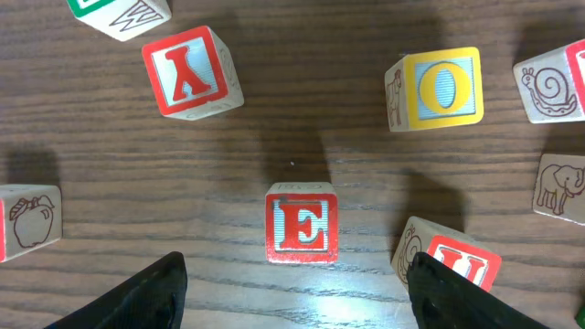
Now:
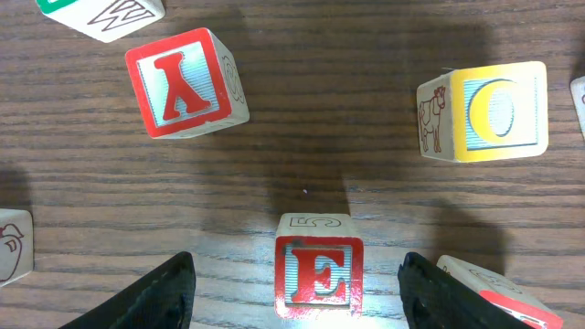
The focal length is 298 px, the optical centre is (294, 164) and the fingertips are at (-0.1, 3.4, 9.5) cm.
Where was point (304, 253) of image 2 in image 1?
[289, 207]
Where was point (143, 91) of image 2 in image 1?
[156, 78]
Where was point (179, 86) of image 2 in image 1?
[186, 73]
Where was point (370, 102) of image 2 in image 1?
[345, 87]
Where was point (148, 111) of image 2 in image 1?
[161, 93]
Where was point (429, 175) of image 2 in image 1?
[397, 148]
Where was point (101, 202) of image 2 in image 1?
[119, 177]
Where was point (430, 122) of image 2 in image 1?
[394, 100]
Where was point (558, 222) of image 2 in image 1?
[508, 186]
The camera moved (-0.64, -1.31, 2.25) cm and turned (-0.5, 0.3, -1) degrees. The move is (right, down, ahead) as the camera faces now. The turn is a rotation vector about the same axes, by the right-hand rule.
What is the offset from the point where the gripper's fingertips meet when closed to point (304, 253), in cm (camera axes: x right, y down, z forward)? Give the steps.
Match in image 1: (289, 207)
Lens distortion: small
With the camera's turn undone = (289, 207) rotated by (0.5, -0.3, 1) degrees = (287, 204)
Shift in y = 204 - 253 = -49 px
Pixels from centre = 204 - 164 = 40 px
Depth = (focal length × move down - pixels from centre × move ahead) / shift = (298 × (-1.31) - 40 × 2.25) / (-49) = (-390.38 - 90) / (-49) = -480.38 / (-49) = 9.8 cm
Right of the camera = (x - centre x) × depth / focal length = (304 - 294) × 9.8 / 298 = 0.3 cm
Down from the camera = (y - centre y) × depth / focal length = (253 - 164) × 9.8 / 298 = 2.9 cm
From the fingertips = (right, down, depth) - fingertips = (0.3, 2.9, 9.8) - (-0.1, 3.4, 9.5) = (0.4, -0.5, 0.3) cm
If I closed now, would that point be between the fingertips? yes
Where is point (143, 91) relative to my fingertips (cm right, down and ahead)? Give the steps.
Match in image 1: (156, 78)
Lens distortion: small
With the camera's turn undone = (156, 78) rotated by (0.5, -0.3, 1) degrees = (155, 73)
Shift in y = 73 - 91 = -18 px
Pixels from centre = 73 - 164 = -91 px
Depth = (focal length × move down - pixels from centre × move ahead) / shift = (298 × (-1.31) - (-91) × 2.25) / (-18) = (-390.38 - (-204.75)) / (-18) = -185.63 / (-18) = 10.3 cm
Right of the camera = (x - centre x) × depth / focal length = (143 - 294) × 10.3 / 298 = -5.2 cm
Down from the camera = (y - centre y) × depth / focal length = (91 - 164) × 10.3 / 298 = -2.5 cm
From the fingertips = (right, down, depth) - fingertips = (-5.2, -2.5, 10.3) - (-0.1, 3.4, 9.5) = (-5.1, -5.9, 0.8) cm
If I closed now, would that point be between the fingertips? no
